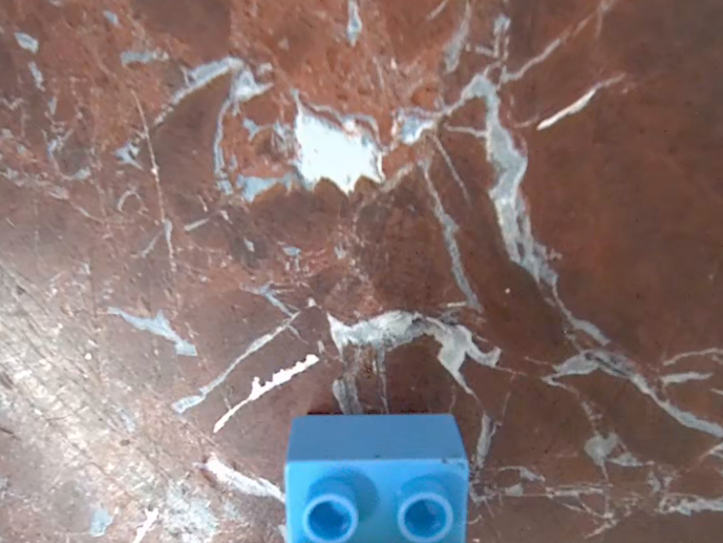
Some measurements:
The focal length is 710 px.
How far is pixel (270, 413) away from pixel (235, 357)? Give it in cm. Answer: About 1.6 centimetres.
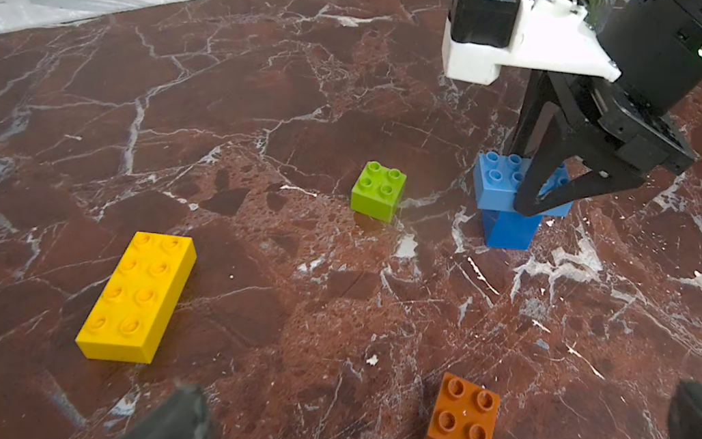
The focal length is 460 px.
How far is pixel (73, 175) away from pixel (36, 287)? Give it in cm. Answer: About 8.2 centimetres.
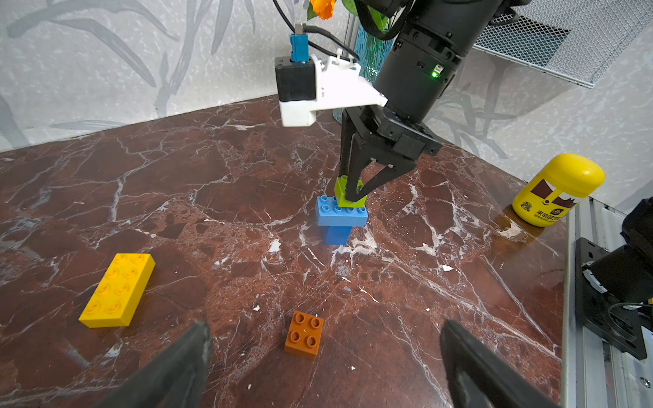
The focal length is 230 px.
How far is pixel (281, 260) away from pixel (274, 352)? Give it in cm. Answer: About 9.7 centimetres.
